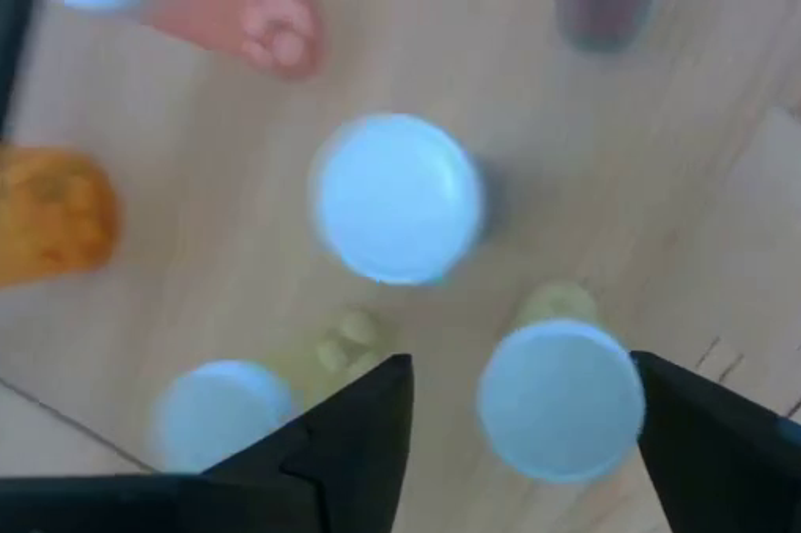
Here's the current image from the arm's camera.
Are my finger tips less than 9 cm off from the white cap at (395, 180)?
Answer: Yes
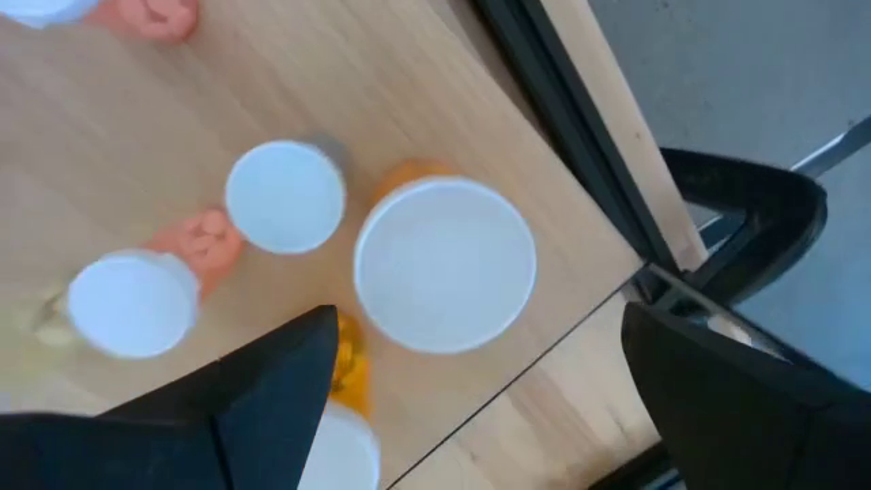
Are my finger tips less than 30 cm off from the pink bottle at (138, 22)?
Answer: Yes
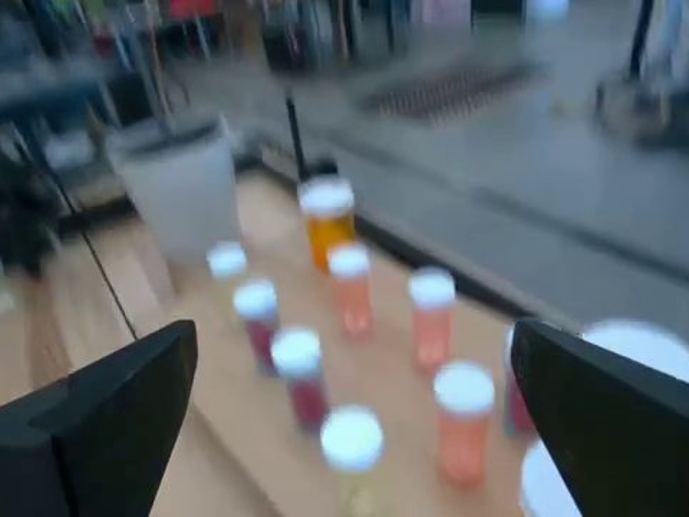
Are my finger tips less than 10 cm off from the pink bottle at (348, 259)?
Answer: No
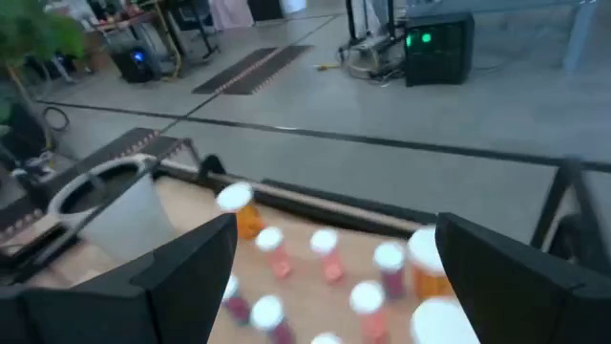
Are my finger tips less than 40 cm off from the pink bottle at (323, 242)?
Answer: Yes
